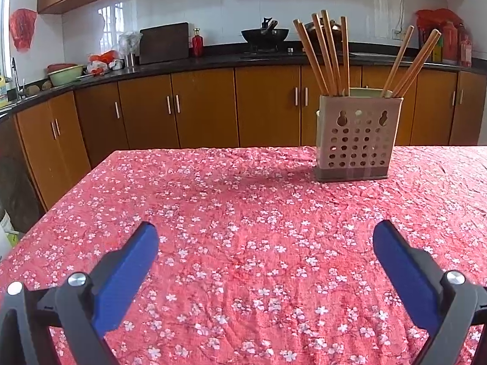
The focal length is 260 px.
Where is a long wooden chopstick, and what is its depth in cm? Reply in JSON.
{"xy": [315, 66], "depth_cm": 33.9}
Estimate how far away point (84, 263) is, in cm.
23.8
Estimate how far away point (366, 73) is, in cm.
144.3
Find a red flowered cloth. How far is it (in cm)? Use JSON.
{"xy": [266, 306], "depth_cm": 20.9}
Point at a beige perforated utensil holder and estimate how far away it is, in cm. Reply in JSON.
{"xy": [355, 125], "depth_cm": 37.6}
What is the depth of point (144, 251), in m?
0.095
